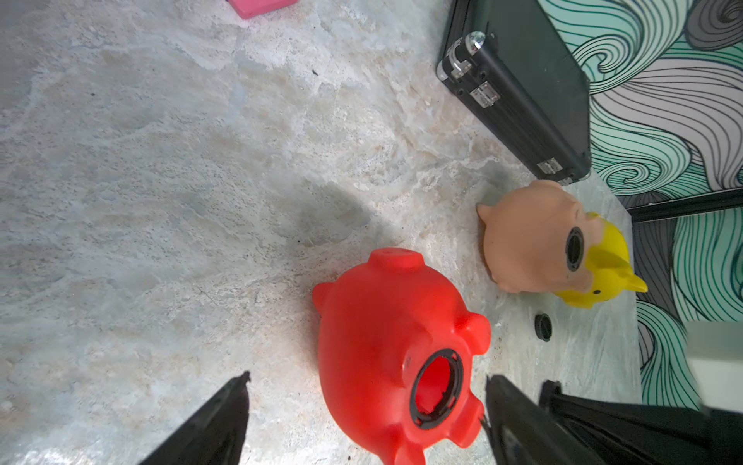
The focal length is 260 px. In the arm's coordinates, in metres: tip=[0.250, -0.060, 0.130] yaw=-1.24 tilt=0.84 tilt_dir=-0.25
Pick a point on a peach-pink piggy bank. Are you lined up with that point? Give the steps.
Peach-pink piggy bank: at (540, 229)
Spot straight below the gripper: (278, 337)
Offset right in the image ≈ 0.237 m
Offset up in the image ≈ 0.092 m
Image right, in the arm's axes = (cos(yaw), sin(yaw)) = (cos(-1.24), sin(-1.24)) = (0.325, -0.946)
Image up, in the arm's axes = (-sin(yaw), cos(yaw)) = (0.946, 0.325)
Move = offset right * image right + offset up * image up = 0.237 * (0.325, -0.946) + 0.092 * (0.946, 0.325) = (0.164, -0.194) m
Goal = tip + move = (0.250, -0.060) + (0.164, -0.194) = (0.414, -0.254) m
Distance to move = sqrt(0.164^2 + (-0.194)^2) = 0.254 m
Lined up (within 0.02 m)? 0.254 >= 0.02, so no
